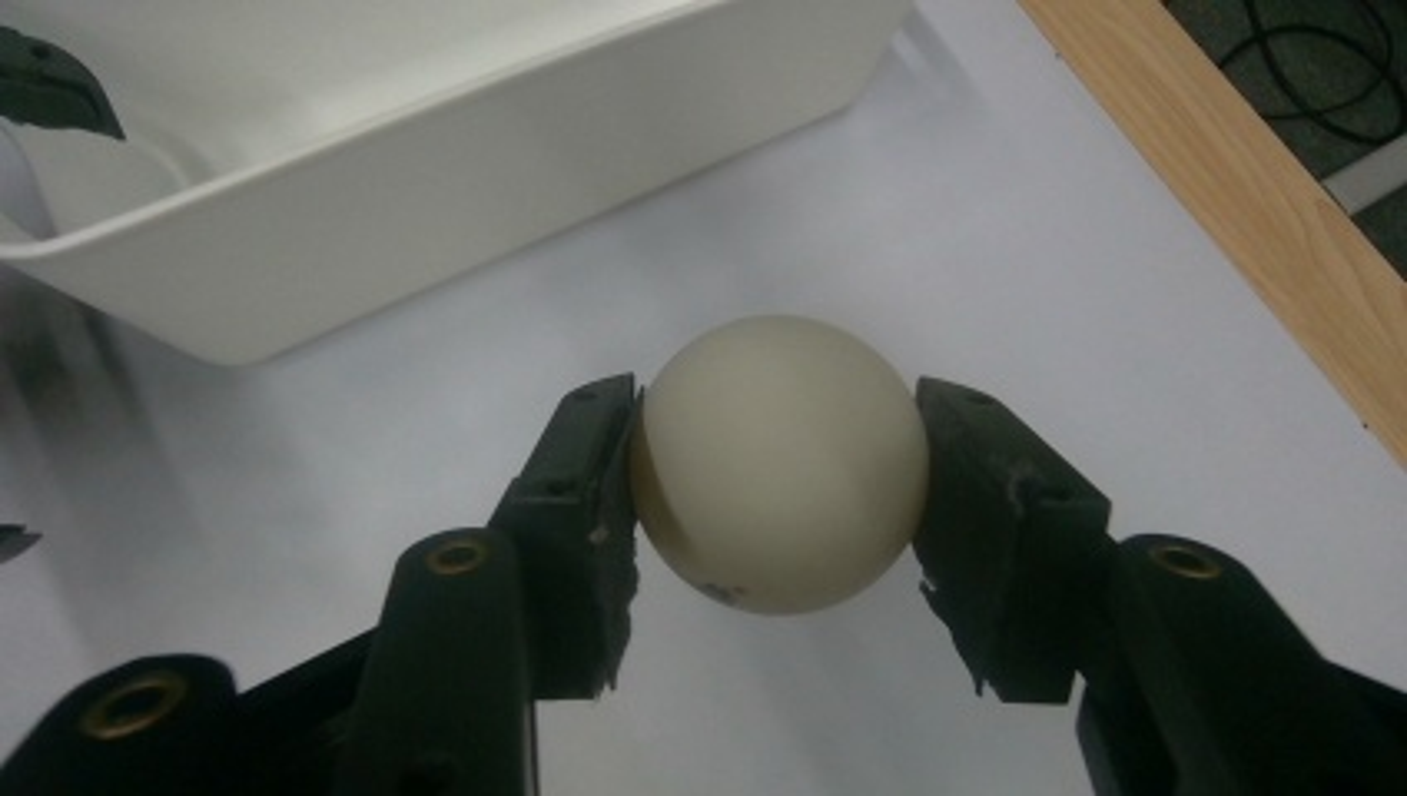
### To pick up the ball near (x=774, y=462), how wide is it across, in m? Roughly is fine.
0.04 m

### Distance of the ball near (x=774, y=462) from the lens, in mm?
86 mm

